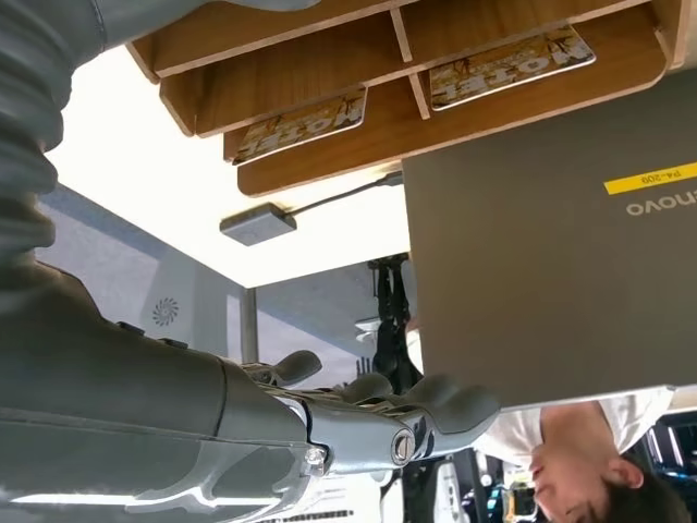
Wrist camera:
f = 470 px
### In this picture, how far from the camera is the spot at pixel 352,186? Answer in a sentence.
The spot at pixel 352,186 sits about 48.6 cm away.

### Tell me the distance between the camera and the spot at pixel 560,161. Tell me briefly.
Roughly 34.5 cm.

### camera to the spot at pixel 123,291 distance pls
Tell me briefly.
Approximately 267.4 cm.

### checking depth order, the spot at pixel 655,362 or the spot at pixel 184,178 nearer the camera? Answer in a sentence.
The spot at pixel 655,362 is closer to the camera.

